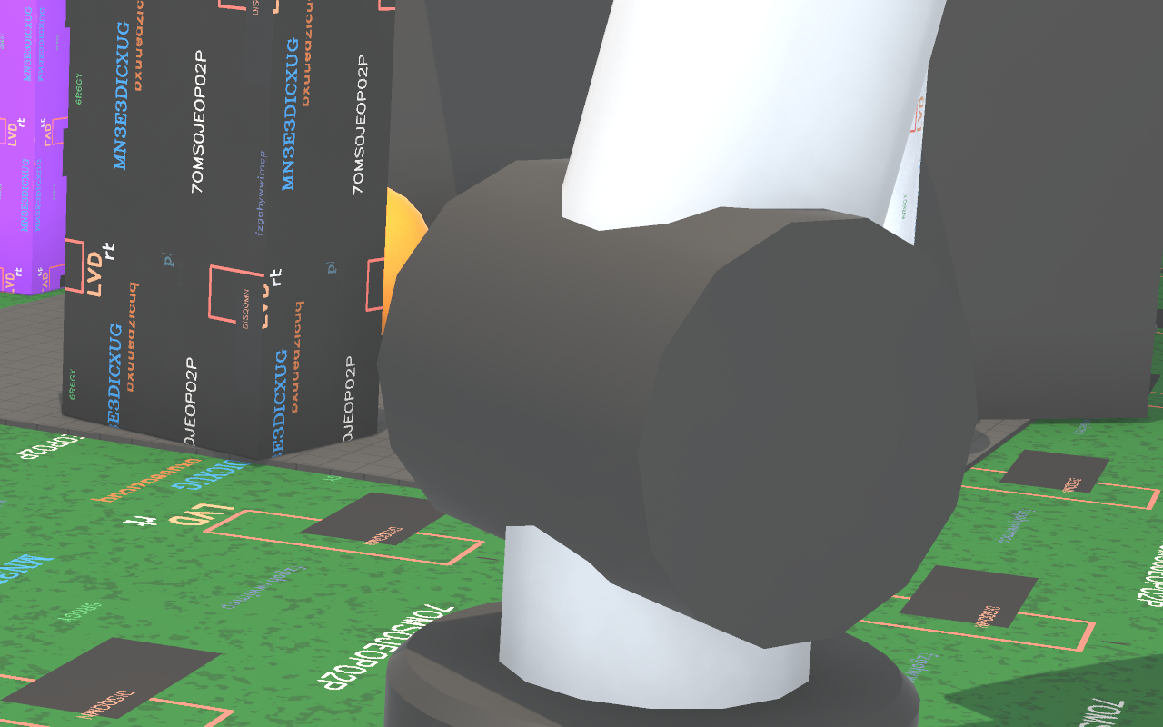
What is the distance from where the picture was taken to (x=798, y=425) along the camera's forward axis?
21.70 inches

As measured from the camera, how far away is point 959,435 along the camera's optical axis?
57.8 cm

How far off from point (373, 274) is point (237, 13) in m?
0.105

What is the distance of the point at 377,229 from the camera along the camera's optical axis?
94.5 cm

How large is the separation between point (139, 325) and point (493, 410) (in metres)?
0.392

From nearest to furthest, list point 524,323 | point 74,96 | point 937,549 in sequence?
point 524,323 → point 937,549 → point 74,96

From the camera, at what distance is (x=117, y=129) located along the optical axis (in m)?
0.932

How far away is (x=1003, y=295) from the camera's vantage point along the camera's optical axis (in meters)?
1.040

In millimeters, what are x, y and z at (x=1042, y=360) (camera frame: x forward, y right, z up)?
(1051, 174, 1)

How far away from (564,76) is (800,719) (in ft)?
3.056

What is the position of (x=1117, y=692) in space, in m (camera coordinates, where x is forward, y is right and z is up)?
(0.720, 0.138, -0.085)

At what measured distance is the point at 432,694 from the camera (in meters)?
0.575

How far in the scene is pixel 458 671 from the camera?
1.929ft

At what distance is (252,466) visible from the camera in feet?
3.001

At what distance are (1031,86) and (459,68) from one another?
487mm

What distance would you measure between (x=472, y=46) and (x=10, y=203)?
0.328 metres

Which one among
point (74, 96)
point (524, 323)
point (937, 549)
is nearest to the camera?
point (524, 323)

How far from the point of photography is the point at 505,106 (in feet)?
4.806

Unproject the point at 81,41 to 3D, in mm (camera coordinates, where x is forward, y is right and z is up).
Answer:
(937, -168, 108)

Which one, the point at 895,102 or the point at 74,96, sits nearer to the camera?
the point at 895,102

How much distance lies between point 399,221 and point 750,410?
0.582 metres

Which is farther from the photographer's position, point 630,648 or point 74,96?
point 74,96

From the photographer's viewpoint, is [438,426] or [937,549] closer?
[438,426]
